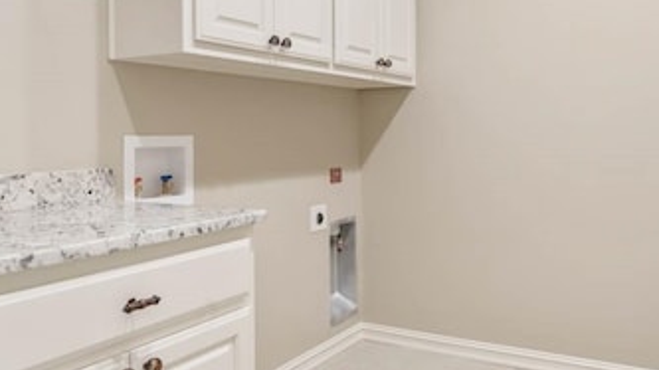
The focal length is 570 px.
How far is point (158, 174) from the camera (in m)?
1.98
